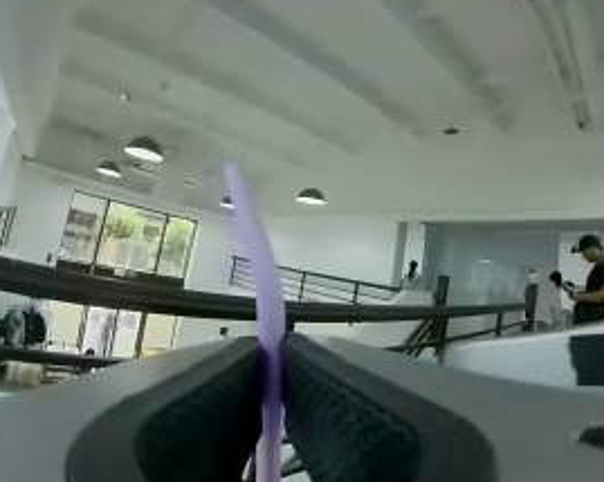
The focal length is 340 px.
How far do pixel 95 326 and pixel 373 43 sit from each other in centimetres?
768.0

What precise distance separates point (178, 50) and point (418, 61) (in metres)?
2.994

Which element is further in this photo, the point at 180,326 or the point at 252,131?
the point at 180,326

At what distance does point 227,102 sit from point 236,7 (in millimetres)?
2018

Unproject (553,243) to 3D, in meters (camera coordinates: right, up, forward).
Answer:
(4.009, -0.168, 4.857)

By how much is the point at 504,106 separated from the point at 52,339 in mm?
9194

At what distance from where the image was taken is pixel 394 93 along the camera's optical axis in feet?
13.954

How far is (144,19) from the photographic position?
303.3 cm

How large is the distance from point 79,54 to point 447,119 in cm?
550.1

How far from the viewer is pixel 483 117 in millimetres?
4563

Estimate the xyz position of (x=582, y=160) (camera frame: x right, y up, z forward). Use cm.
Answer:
(382.1, 92.7, 383.1)

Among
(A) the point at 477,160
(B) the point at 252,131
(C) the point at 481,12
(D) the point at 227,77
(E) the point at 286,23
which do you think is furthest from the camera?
(B) the point at 252,131

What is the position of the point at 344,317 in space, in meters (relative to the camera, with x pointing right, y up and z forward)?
(0.181, -0.326, 1.450)

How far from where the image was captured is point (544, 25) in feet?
7.281

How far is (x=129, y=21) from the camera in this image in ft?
10.072

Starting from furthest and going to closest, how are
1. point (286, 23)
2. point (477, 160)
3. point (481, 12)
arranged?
point (477, 160)
point (286, 23)
point (481, 12)

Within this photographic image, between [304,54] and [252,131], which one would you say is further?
[252,131]

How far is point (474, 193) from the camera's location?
4.919m

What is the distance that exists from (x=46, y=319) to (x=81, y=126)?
4034 mm

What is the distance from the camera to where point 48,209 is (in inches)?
208.78

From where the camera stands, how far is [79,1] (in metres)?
2.685

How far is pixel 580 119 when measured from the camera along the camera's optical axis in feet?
11.665

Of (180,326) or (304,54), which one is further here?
(180,326)
